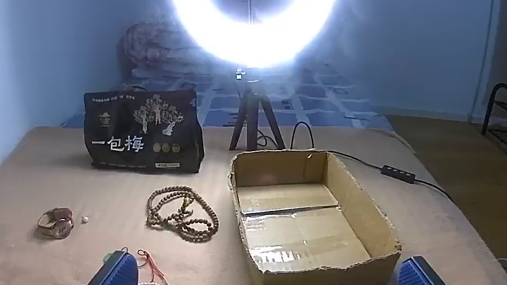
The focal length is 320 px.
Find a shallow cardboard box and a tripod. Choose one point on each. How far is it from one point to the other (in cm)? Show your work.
Shallow cardboard box: pixel (318, 239), depth: about 42.4 cm
Tripod: pixel (252, 98), depth: about 55.8 cm
Offset across the image: about 24.1 cm
Depth offset = 55.8 - 42.4 = 13.4 cm
Total distance = sqrt(offset across the image^2 + depth offset^2) = sqrt(24.1^2 + 13.4^2) = 27.6 cm
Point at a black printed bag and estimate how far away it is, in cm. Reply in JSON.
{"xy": [141, 131], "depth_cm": 55.9}
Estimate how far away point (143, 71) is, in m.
1.27
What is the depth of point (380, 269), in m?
0.32
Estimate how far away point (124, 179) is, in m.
0.55
